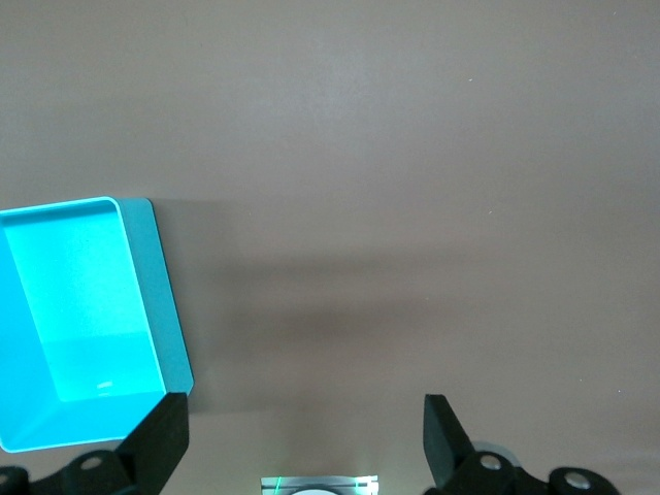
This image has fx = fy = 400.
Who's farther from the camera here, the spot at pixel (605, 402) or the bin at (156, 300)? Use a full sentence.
Of the spot at pixel (605, 402) and the bin at (156, 300), the one farther from the camera is the spot at pixel (605, 402).
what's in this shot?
An empty bright blue open container sits at the left on a plain grey-brown surface, with two black gripper fingers at the bottom.
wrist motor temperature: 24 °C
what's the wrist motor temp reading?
24 °C
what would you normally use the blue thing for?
It's for holding or storing small items.
